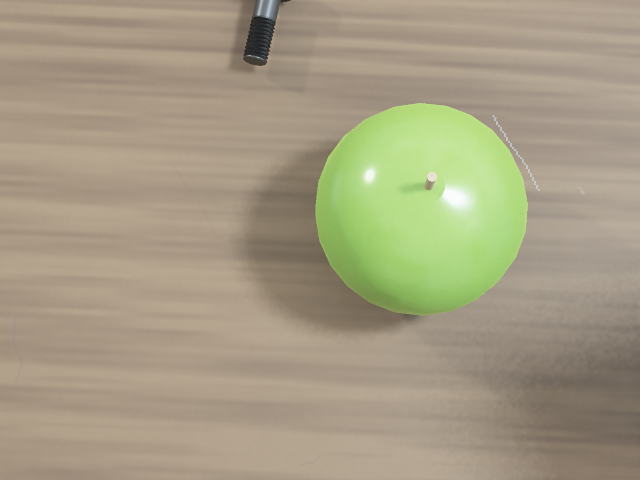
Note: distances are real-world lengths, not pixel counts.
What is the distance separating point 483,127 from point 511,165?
0.014m

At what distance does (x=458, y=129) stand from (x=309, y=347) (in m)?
0.086

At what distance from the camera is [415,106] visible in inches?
14.41

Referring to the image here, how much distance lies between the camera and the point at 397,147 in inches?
13.83

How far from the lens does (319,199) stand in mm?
367

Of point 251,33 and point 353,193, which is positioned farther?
point 251,33

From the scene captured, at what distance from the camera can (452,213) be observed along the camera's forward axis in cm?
34.6

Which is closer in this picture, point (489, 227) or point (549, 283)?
point (489, 227)

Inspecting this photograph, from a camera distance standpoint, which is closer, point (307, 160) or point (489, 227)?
point (489, 227)

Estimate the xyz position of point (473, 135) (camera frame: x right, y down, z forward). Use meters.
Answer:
(0.043, -0.029, 0.356)

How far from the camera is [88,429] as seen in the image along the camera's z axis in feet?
1.279

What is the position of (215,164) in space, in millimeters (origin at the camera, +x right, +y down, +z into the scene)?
(-33, -24, 406)

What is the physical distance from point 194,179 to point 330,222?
0.210 feet

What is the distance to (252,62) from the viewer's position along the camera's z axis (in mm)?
407

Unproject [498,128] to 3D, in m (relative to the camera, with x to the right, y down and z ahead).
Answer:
(0.057, -0.036, 0.409)

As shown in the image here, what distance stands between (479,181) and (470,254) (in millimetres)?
20

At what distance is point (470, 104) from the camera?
411mm

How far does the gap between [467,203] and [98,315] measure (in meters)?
0.124

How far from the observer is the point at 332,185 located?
1.180 ft

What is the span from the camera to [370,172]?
351 millimetres

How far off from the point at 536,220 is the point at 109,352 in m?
0.139
